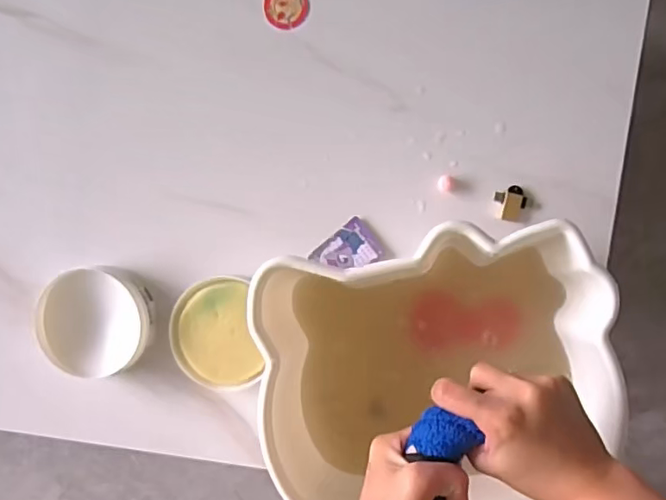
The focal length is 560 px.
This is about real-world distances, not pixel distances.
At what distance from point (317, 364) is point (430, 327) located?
0.342ft

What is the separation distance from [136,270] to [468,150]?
336mm

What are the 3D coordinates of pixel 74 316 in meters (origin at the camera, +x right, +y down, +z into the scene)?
(-0.237, 0.062, 0.525)

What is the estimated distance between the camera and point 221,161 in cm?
55.7

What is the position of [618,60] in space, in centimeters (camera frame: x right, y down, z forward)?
(24.3, -16.1, 49.0)

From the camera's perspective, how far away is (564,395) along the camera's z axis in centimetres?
32.4

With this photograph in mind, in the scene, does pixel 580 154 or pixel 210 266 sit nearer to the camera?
pixel 580 154

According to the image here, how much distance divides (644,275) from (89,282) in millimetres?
802

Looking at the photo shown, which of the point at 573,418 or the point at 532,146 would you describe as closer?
the point at 573,418

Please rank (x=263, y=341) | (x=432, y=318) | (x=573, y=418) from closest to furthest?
(x=573, y=418), (x=263, y=341), (x=432, y=318)

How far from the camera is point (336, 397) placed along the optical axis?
1.613ft

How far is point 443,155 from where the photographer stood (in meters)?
0.51

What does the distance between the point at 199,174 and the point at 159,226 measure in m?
0.07

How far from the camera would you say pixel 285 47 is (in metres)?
0.53

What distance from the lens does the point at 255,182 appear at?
1.803 ft

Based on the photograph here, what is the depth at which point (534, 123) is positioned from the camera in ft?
1.65

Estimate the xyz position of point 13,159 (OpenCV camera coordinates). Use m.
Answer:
(-0.309, -0.086, 0.572)

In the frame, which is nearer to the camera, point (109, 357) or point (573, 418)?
point (573, 418)

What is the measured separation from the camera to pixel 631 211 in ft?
2.92

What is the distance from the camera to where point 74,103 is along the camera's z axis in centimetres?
56.7

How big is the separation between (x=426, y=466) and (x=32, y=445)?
973mm

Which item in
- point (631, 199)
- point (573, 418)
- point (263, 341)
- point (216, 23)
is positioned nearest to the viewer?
point (573, 418)

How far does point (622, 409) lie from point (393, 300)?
0.19 m
